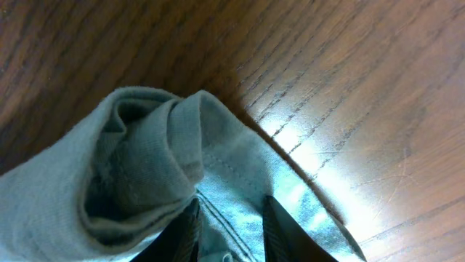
Input: In the eye-in-hand camera, how far vertically is the cloth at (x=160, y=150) from the gripper's approach line?
Output: up 3.5cm
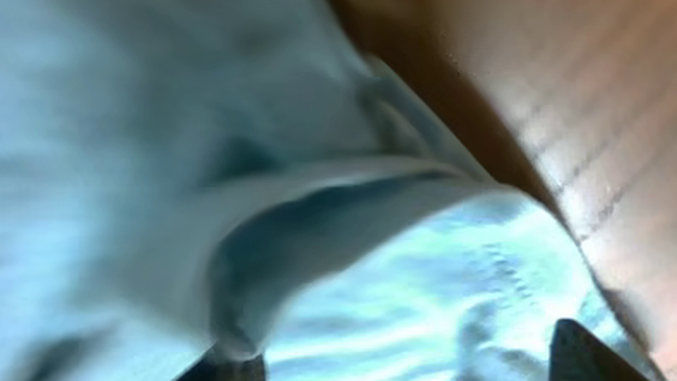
Input: In the eye-in-hand camera, how far vertically is the cloth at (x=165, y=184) from the gripper's approach line?
Output: up 1.6cm
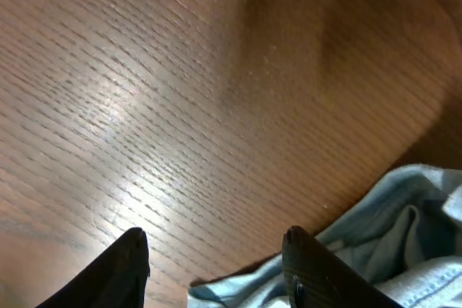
Input: In the eye-in-hand camera, how far vertically is the cloth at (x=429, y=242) from the gripper's approach line?
Output: down 4.6cm
